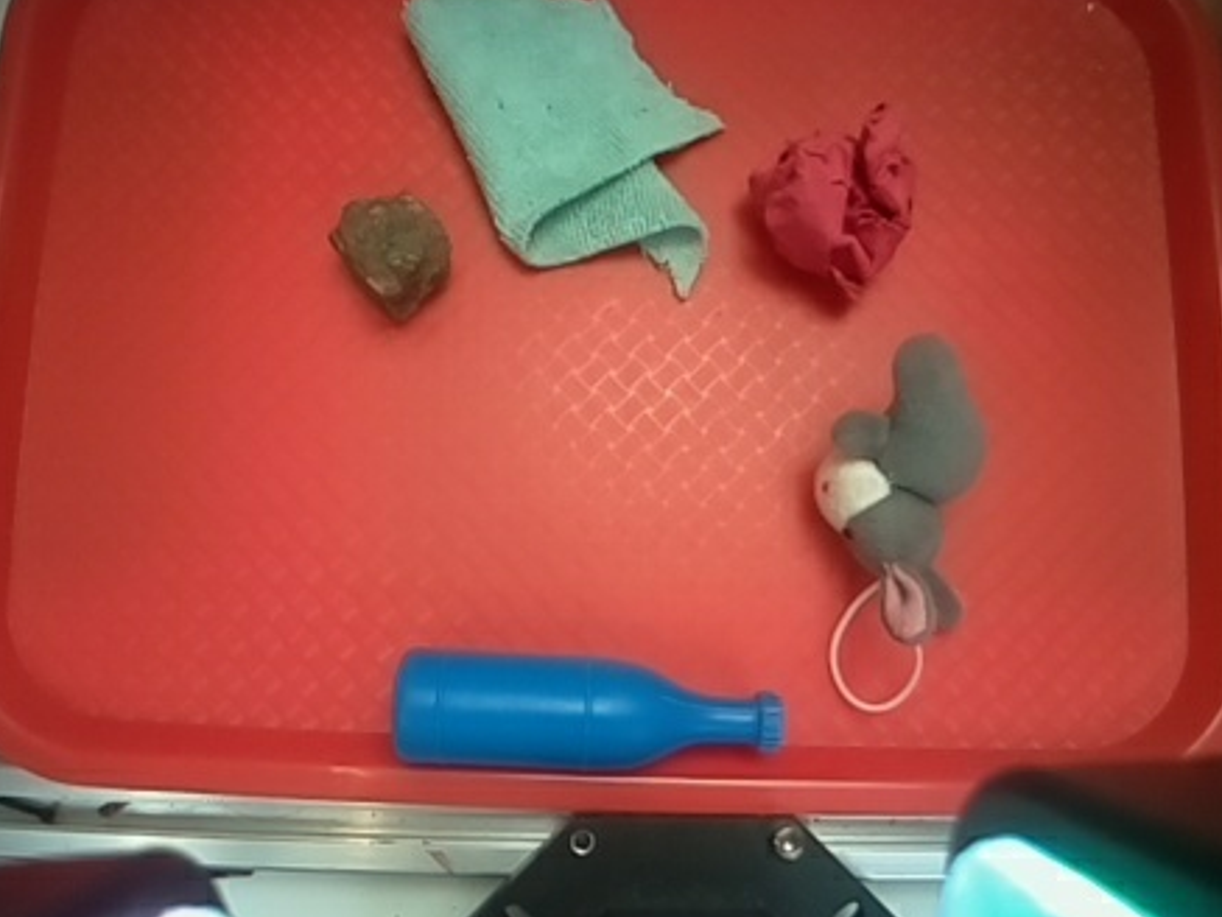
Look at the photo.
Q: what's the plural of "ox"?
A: Oxen
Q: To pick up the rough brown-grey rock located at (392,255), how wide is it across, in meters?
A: 0.034 m
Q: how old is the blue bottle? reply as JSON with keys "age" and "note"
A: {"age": null, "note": "can't tell the bottle's age from a photo"}
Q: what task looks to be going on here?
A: Probably picking objects from a tray
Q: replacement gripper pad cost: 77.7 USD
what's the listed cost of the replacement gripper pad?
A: 77.7 USD
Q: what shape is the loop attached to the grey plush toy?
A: It's a thin, roughly oval ring.
